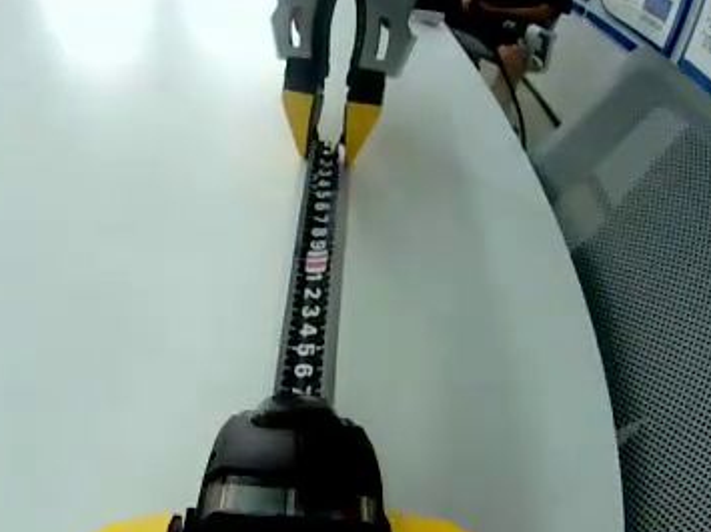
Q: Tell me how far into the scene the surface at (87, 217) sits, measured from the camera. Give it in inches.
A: 8.8 inches
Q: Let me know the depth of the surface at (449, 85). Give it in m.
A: 0.423 meters
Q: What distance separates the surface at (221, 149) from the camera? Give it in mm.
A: 283 millimeters
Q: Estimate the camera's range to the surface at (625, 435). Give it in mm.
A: 215 millimeters
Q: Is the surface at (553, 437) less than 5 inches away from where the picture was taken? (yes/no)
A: no
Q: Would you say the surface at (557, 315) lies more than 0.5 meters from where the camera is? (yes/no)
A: no
